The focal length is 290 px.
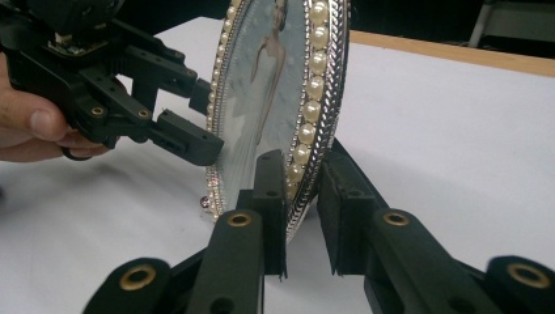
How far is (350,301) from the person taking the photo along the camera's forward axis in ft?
0.53

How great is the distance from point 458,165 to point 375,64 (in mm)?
189

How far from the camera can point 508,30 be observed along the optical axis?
132.5 centimetres

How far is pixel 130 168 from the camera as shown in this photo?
0.26 m

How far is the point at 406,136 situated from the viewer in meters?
0.26

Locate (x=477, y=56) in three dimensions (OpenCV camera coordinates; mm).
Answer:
(281, -140, 396)

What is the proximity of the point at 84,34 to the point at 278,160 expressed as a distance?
172 millimetres

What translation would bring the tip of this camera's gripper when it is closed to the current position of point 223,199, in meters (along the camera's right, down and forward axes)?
(-0.044, 0.022, 0.075)

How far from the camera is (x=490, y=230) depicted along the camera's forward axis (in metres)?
0.19

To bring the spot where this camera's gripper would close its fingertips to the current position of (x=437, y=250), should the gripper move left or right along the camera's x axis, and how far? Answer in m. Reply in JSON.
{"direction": "right", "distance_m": 0.024}

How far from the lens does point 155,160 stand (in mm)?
270

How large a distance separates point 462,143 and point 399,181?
0.08m

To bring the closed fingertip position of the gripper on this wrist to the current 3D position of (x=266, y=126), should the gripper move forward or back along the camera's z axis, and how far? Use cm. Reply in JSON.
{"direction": "forward", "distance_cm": 3.7}

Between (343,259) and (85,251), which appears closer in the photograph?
(343,259)

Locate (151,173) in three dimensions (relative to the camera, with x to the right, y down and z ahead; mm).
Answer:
(-114, 15, 257)

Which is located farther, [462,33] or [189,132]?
[462,33]

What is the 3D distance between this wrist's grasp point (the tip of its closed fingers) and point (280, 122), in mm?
31

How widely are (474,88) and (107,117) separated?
35.3cm

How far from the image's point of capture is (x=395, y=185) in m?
0.22

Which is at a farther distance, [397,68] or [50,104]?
[397,68]

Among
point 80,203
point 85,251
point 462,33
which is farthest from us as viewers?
point 462,33

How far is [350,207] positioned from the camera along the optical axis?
0.07 m

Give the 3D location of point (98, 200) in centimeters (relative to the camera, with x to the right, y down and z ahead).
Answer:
(-15.0, 3.7, 23.7)

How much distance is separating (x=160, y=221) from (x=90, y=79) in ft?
0.36

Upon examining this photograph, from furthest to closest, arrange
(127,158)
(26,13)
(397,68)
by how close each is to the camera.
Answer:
(397,68) > (127,158) > (26,13)

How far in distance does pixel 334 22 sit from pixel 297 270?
14.4 cm

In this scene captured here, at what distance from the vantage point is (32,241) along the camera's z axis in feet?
0.70
